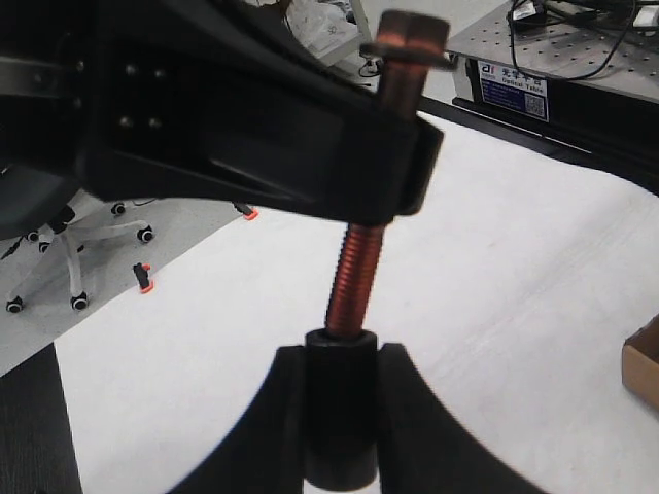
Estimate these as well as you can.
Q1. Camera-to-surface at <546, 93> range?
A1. About 63.2 centimeters

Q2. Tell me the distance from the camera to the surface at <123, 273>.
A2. About 208.6 centimeters

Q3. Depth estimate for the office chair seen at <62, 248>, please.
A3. About 224.2 centimeters

